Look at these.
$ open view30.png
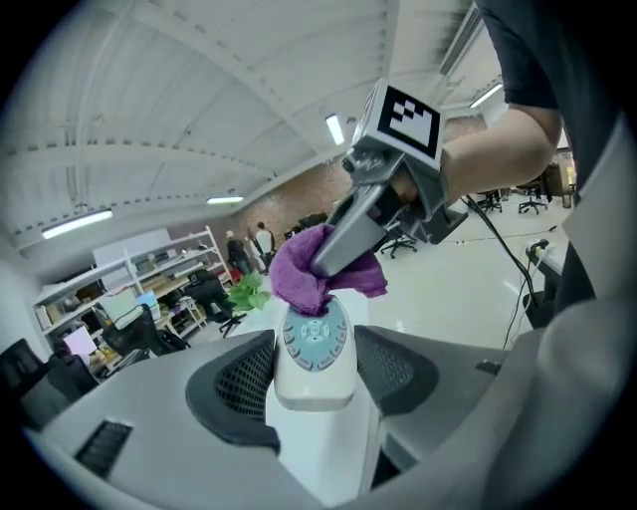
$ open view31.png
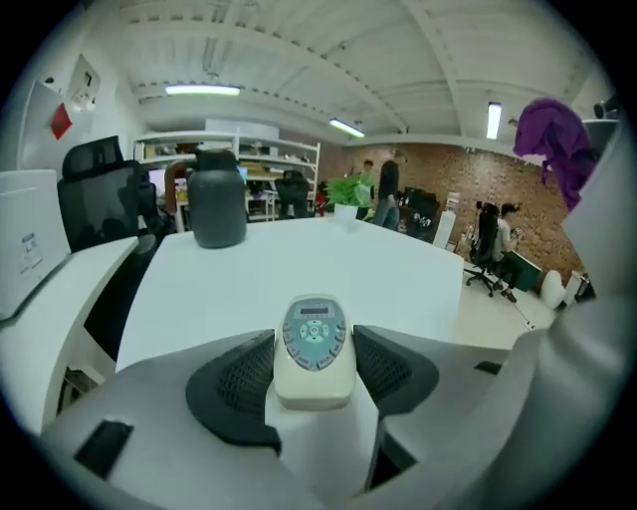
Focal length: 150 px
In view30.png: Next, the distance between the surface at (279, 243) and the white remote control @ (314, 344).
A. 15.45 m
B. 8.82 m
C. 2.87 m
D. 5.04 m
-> D. 5.04 m
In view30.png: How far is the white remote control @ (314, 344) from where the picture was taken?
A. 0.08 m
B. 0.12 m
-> A. 0.08 m
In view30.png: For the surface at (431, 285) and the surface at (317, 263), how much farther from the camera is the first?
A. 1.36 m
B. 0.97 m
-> A. 1.36 m
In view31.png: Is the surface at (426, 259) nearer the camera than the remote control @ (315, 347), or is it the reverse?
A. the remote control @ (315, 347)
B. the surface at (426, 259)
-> A. the remote control @ (315, 347)
